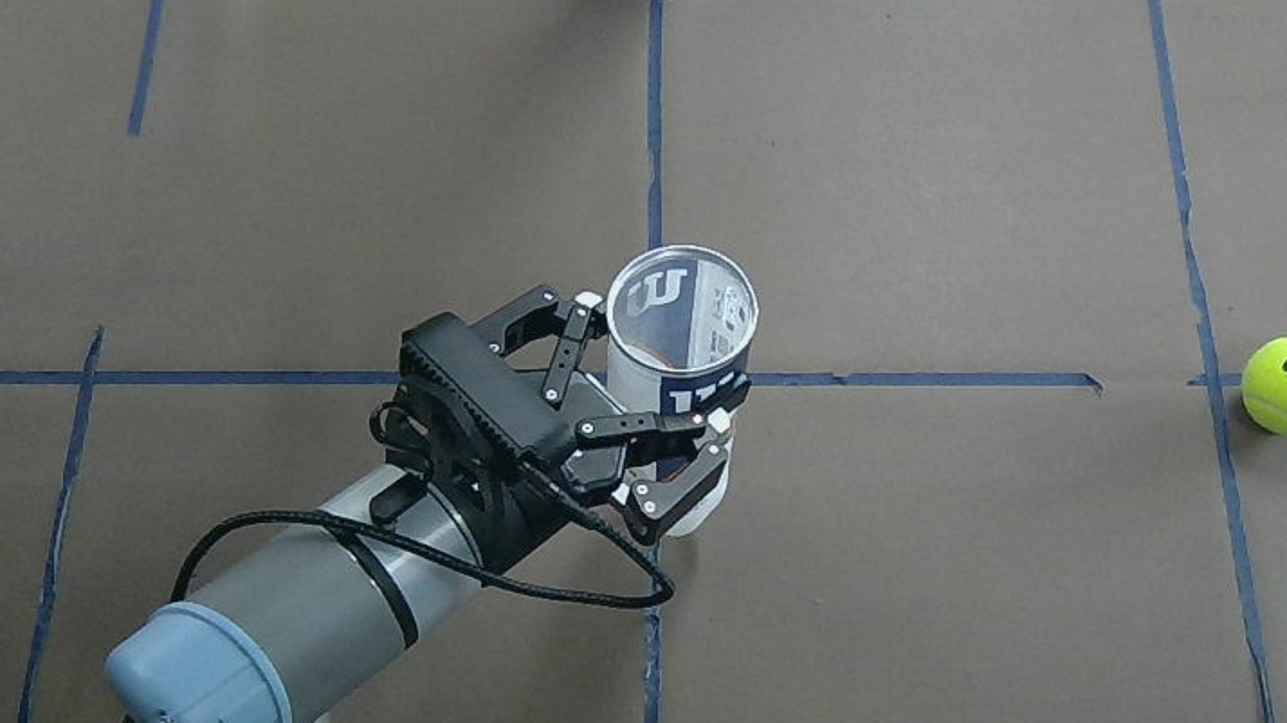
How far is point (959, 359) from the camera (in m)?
0.903
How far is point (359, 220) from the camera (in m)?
0.939
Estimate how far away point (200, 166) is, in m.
0.953
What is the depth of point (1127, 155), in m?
0.969
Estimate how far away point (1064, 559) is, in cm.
85.4
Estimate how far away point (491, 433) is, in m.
0.515
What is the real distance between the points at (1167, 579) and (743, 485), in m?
0.292
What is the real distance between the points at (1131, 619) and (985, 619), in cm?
9.7
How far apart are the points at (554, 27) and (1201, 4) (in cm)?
52.3
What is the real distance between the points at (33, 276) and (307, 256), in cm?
20.1
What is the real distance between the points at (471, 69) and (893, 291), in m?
0.375
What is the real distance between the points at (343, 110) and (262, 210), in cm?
10.6
